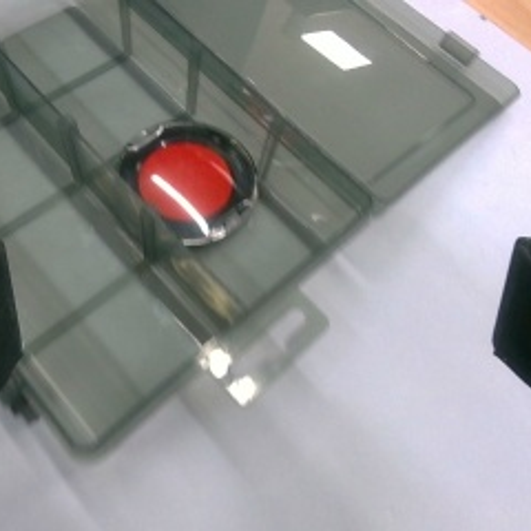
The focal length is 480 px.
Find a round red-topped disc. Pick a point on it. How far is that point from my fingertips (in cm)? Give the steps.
Where the fingertips would meet: at (258, 293), depth ≈ 11.2 cm
Round red-topped disc: at (184, 178), depth ≈ 20.6 cm
Forward = object depth − fingertip depth = 20.6 − 11.2 = 9.4 cm
Right of the fingertips ≈ -2.4 cm
Down from the fingertips ≈ -4.4 cm
Total distance = √(forward² + right² + down²) = √(9.4² + (-2.4)² + (-4.4)²) = 10.7 cm
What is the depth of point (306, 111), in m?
0.242
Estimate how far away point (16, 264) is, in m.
0.192
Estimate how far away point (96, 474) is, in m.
0.165
